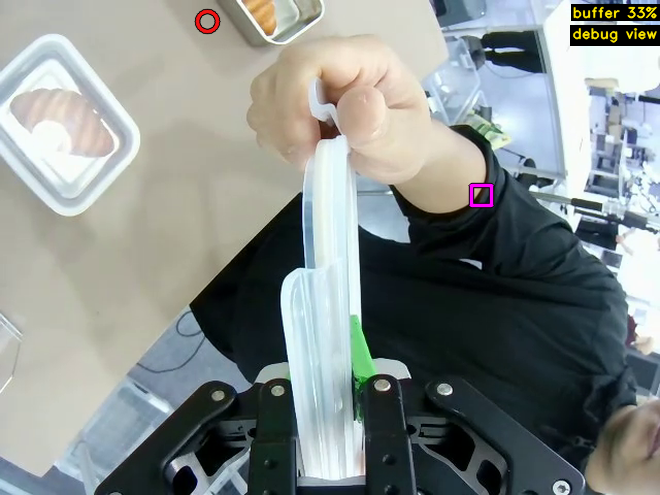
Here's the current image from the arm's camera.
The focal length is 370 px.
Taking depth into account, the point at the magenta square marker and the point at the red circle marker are 42 cm apart.
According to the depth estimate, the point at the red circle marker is 43 cm from the camera.
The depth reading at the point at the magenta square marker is 38 cm.
